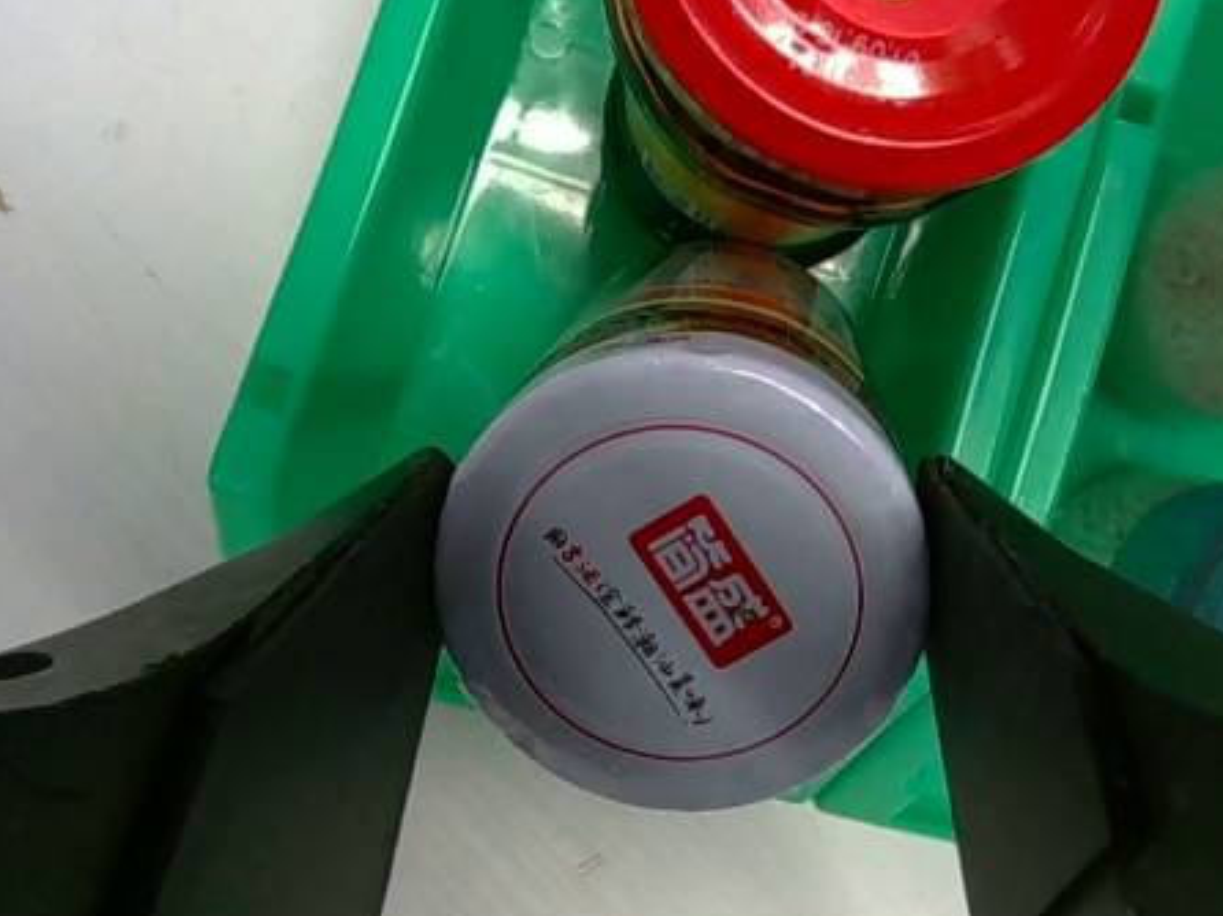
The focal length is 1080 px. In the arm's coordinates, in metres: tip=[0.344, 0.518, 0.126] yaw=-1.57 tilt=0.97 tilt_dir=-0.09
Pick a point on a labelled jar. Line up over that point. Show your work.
Labelled jar: at (681, 563)
Going straight down, the gripper lands at: (687, 478)
Offset right in the image ≈ -0.003 m
Offset up in the image ≈ -0.009 m
Image right, in the arm's axes = (cos(yaw), sin(yaw)) = (cos(-1.57), sin(-1.57)) = (0.001, -1.000)
Image up, in the arm's axes = (-sin(yaw), cos(yaw)) = (1.000, 0.001)
Move = offset right · image right + offset up · image up = -0.003 · (0.001, -1.000) + (-0.009) · (1.000, 0.001) = (-0.009, 0.003) m
Goal = tip + move = (0.344, 0.518) + (-0.009, 0.003) = (0.335, 0.521) m
Distance to move = √((-0.009)² + 0.003²) = 0.009 m
Lined up to begin with (within 0.02 m)? 0.009 < 0.02, so yes
